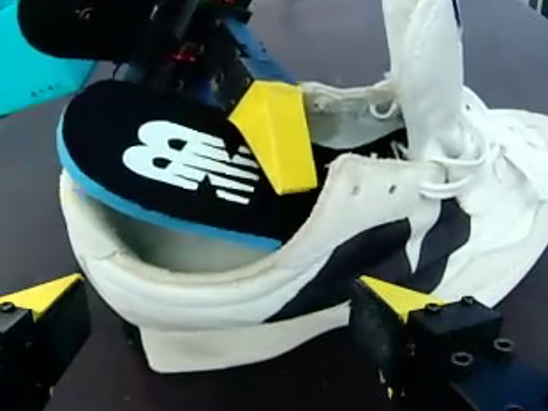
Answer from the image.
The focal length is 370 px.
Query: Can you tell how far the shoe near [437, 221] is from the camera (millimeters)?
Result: 146 mm
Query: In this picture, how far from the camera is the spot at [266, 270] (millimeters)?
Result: 127 mm
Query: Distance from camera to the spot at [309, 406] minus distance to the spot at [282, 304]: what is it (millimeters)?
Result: 33 mm
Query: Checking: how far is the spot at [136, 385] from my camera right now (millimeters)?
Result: 184 mm
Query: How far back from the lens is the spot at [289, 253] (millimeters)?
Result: 125 mm
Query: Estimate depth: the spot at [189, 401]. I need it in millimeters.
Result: 178 mm
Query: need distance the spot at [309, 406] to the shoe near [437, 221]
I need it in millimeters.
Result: 109 mm
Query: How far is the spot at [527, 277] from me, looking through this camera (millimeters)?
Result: 189 mm
